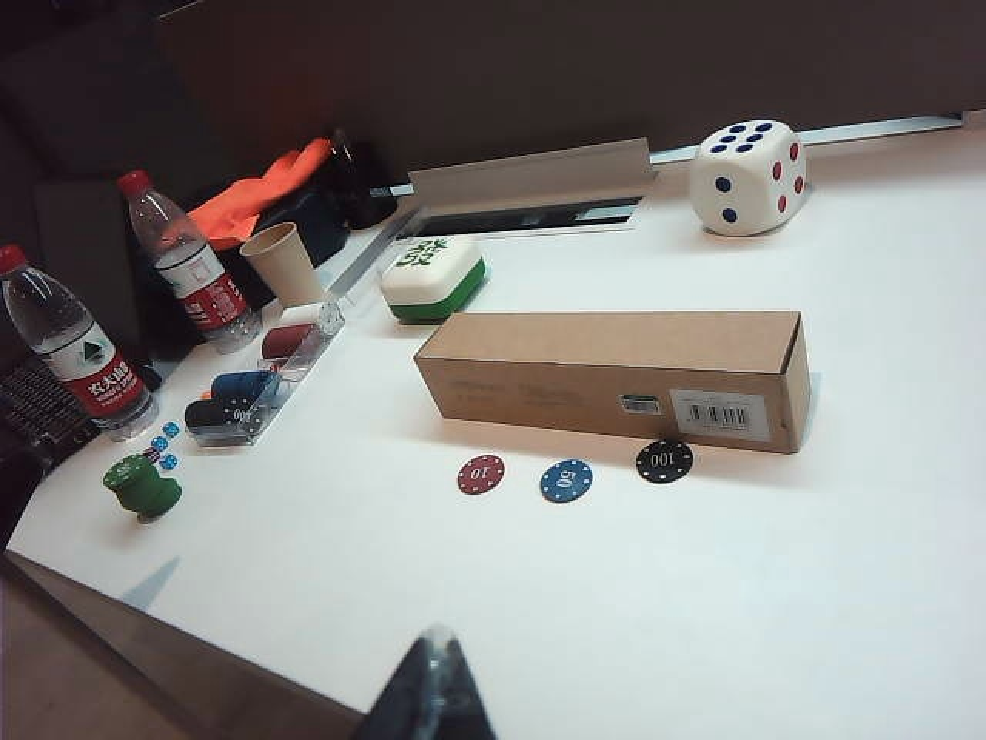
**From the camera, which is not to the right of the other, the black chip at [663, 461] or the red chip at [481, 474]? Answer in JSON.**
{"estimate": "the red chip"}

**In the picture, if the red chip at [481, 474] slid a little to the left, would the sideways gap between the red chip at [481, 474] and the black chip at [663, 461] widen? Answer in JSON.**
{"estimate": "yes"}

